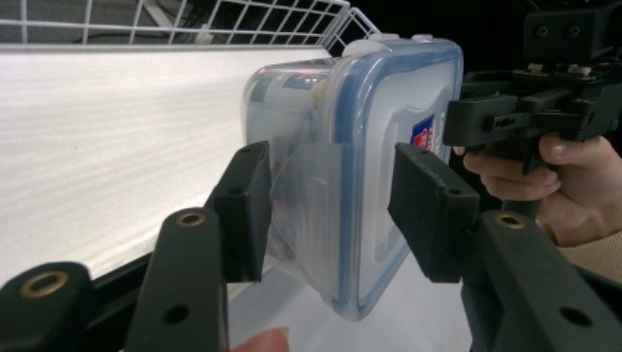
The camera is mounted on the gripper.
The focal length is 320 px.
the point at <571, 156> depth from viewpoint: 0.184 m
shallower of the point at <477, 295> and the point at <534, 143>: The point at <477, 295>
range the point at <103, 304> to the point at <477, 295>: 0.082 m
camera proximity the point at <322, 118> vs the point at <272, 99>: The point at <322, 118>
